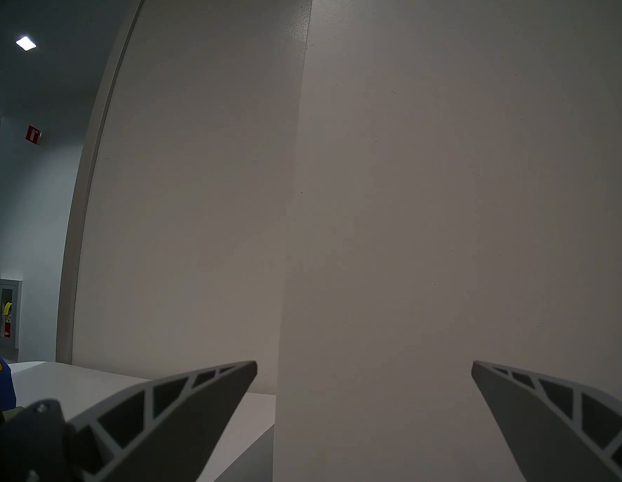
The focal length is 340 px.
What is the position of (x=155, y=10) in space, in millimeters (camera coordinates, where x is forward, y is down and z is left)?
(657, -460, 317)

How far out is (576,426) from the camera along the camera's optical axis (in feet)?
0.186

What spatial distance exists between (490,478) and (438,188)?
188mm

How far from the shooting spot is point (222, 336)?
1.662ft

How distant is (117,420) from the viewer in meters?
0.073

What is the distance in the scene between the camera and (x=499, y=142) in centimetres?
21.6

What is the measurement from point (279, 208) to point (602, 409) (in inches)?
19.35

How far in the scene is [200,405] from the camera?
85 millimetres

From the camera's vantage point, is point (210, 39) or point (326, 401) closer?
point (326, 401)

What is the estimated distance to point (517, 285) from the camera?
19.5 cm

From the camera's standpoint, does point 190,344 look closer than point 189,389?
No

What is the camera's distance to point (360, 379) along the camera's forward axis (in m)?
0.199

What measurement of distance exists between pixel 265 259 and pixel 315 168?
0.303 m

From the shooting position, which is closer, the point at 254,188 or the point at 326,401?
the point at 326,401

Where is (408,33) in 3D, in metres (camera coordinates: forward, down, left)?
(0.244, -0.156, -0.070)

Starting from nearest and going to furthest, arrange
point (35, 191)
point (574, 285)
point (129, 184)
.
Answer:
point (574, 285) < point (129, 184) < point (35, 191)

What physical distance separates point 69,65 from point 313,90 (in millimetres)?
3094

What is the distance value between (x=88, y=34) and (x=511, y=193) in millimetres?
3049

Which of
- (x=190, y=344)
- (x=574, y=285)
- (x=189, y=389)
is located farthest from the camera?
(x=190, y=344)

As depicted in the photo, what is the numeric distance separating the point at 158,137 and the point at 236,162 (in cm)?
15.2

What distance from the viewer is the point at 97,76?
2.456m

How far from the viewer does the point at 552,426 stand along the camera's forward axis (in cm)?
6.3

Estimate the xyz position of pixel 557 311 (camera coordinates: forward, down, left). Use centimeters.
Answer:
(18.7, 4.3, -15.4)
